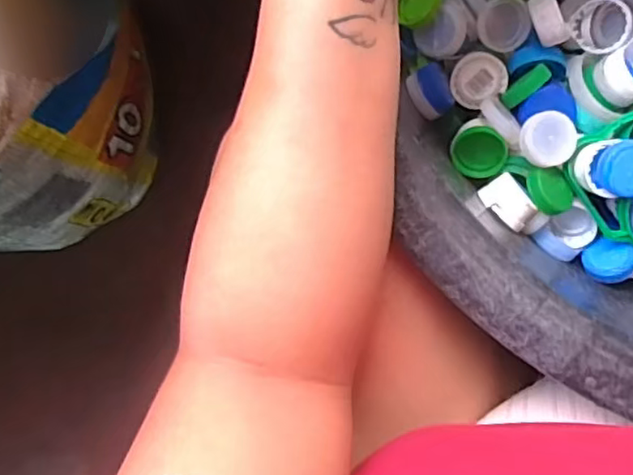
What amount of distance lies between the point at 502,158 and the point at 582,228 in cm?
7.3

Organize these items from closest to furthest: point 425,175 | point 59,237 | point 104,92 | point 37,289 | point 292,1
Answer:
point 292,1 → point 425,175 → point 104,92 → point 59,237 → point 37,289

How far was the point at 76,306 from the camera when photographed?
927 millimetres

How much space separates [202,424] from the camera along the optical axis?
0.227 m

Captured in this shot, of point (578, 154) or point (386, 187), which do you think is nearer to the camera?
point (386, 187)

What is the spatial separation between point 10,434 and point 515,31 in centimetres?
88.3

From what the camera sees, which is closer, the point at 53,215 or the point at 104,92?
the point at 104,92

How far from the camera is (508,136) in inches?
13.61

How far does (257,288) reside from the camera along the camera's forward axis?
23.9cm

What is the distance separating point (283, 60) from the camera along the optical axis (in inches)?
9.05

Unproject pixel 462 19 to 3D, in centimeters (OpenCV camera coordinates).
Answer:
(8.6, -12.9, 35.7)

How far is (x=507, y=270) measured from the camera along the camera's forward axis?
286 mm

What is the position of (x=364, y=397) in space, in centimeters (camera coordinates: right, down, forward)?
(2.5, 8.3, 31.3)

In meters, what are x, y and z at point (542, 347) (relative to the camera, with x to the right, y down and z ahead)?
(0.109, 0.053, 0.290)

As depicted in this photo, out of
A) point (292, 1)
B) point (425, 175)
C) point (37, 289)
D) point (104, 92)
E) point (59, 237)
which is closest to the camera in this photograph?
point (292, 1)

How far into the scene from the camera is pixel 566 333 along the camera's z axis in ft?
0.944

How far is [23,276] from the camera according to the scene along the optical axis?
844 millimetres

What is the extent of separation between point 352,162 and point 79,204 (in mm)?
480

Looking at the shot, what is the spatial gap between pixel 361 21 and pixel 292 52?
2.8 cm

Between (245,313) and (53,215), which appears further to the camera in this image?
(53,215)

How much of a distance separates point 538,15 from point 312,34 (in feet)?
0.574

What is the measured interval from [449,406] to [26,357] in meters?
0.732

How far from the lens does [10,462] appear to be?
0.892 meters
